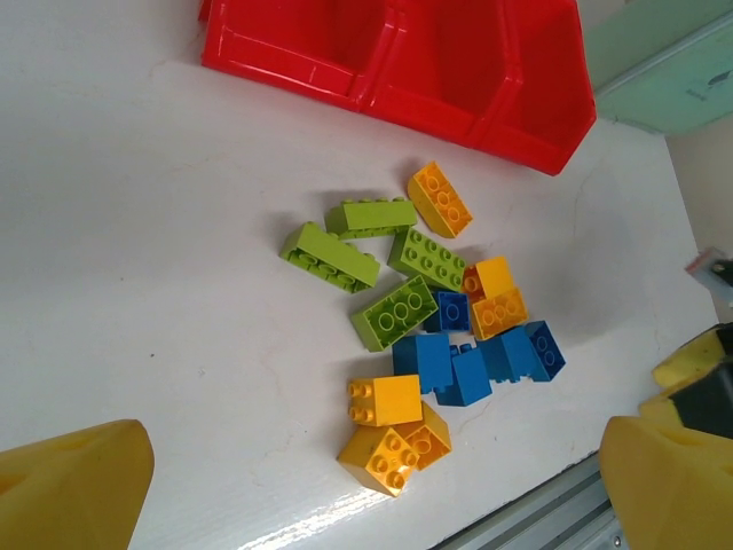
**After going 0.1 m forward, am I still short of the long green lego near (312,249)?**
Yes.

**am I lined up on the long green lego near (312,249) to within 0.02 m**
No.

**How far into the scene is the small blue brick near (424,354), counting from the camera, in m?**
About 0.328 m.

**Measured only along the gripper's pointing direction, how far away from the fingertips is the green brick near (416,254), in m?**
About 0.254 m.

**How far to the left or right of where the gripper is pointing is the small blue brick near (424,354), in m?**
Right: 0.039 m.

